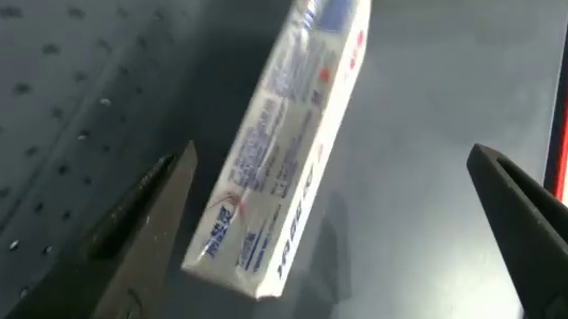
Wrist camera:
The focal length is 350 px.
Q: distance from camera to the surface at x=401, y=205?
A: Estimated at 213 millimeters.
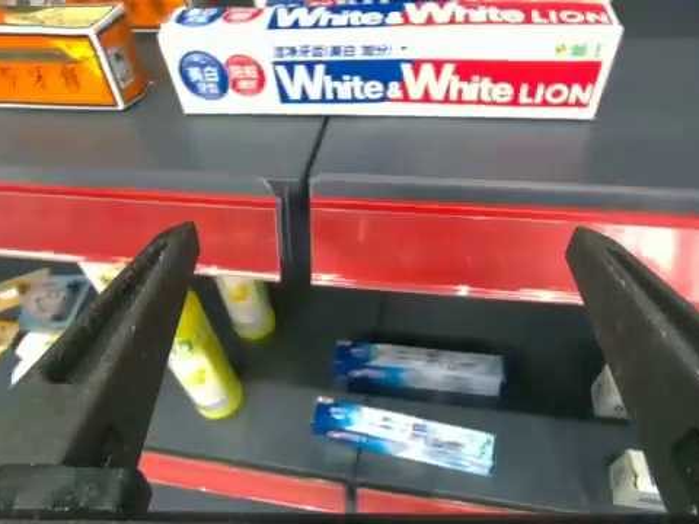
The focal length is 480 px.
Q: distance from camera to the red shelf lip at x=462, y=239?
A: Estimated at 191 millimeters.
